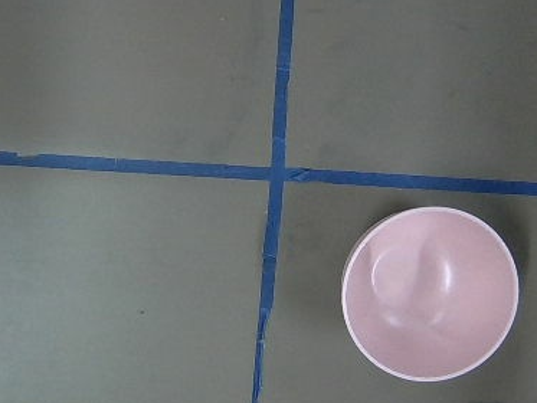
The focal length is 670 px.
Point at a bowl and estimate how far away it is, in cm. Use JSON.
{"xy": [431, 282], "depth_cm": 50.0}
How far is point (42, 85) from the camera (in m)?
0.480
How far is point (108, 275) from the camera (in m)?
0.495
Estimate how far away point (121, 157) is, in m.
0.486
